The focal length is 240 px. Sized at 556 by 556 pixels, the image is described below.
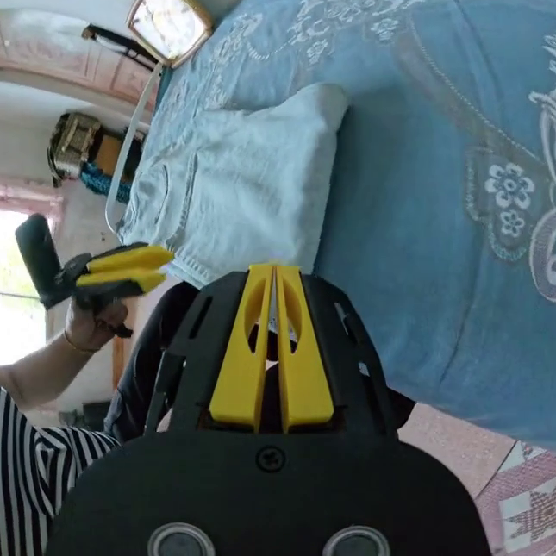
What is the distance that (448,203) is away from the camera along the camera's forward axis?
0.479 feet

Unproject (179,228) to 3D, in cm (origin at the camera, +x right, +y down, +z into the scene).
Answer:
(-17.9, -9.0, 41.5)

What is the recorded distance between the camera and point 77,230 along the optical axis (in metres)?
2.130

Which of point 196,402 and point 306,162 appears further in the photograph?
point 306,162

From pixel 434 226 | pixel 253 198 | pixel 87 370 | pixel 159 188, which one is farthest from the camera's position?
pixel 87 370

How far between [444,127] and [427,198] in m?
0.067

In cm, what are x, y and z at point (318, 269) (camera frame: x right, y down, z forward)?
(3.6, -0.8, 21.7)

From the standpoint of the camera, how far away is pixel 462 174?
5.45 inches

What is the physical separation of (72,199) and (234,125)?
2.815 m

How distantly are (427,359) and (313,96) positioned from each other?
246 millimetres

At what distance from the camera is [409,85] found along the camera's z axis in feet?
0.543

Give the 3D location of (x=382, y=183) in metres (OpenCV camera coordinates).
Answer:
(0.088, -0.079, 0.183)

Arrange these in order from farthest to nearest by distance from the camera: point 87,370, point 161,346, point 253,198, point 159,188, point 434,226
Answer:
point 87,370
point 159,188
point 161,346
point 253,198
point 434,226

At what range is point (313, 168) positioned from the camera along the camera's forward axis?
0.197 metres

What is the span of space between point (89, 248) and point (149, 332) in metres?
2.760

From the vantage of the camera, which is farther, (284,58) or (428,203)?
(284,58)

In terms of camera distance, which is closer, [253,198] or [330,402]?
[330,402]

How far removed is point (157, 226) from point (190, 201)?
0.153 metres

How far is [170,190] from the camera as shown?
0.471 metres

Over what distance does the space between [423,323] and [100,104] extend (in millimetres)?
2324

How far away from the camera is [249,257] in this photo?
0.837 feet

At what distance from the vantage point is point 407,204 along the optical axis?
0.168 metres

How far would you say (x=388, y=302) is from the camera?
0.563 ft
